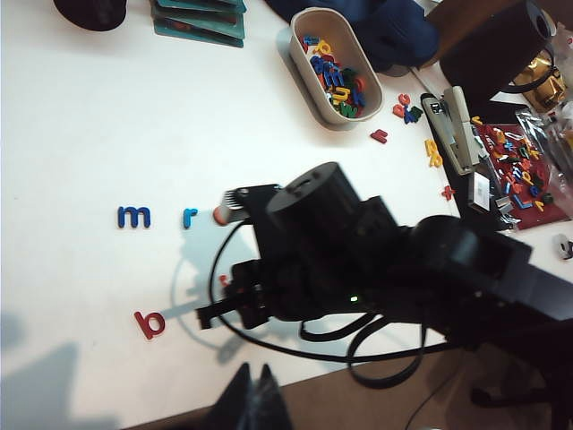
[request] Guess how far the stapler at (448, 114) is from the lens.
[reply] 0.753 m.
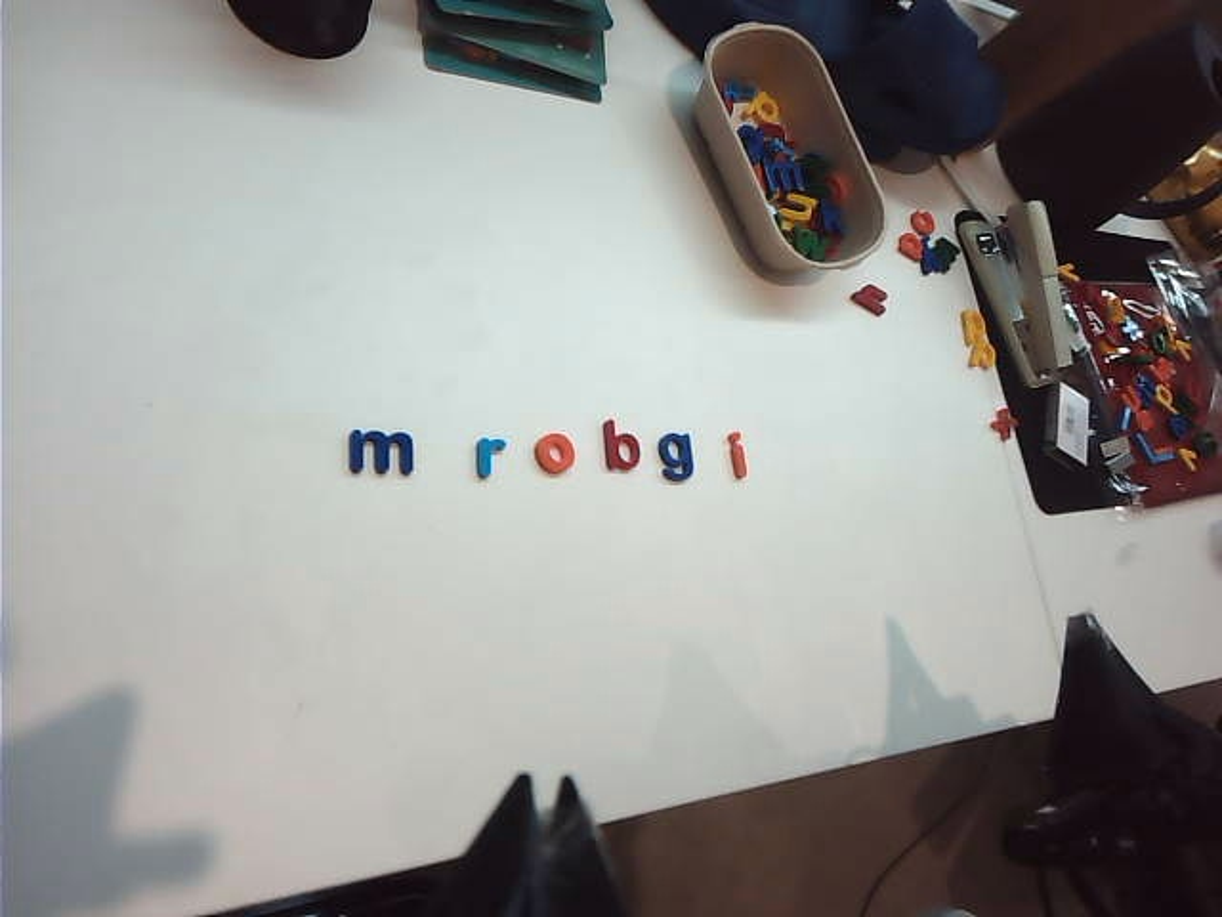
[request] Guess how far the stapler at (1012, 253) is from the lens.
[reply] 0.777 m.
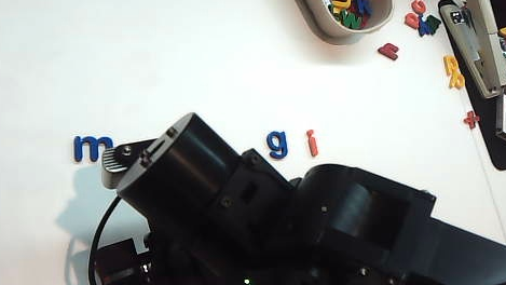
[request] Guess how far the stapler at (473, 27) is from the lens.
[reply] 0.756 m.
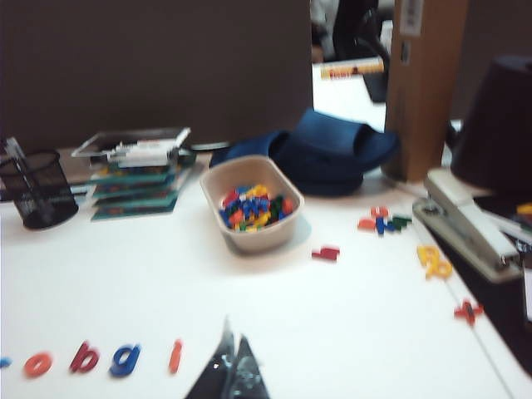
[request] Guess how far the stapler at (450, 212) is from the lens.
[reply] 0.453 m.
